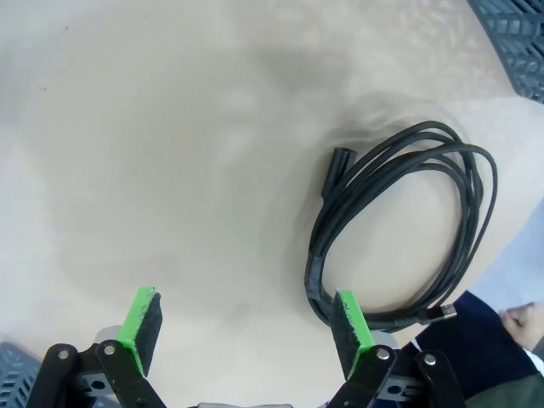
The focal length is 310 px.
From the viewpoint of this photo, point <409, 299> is 9.6 in away.
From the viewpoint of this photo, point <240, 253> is 7.8 in away.
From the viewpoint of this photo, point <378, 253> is 8.5 in away.
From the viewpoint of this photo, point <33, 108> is 5.4 in away.
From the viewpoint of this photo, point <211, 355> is 9.2 in away.
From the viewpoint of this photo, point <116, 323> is 8.1 in away.
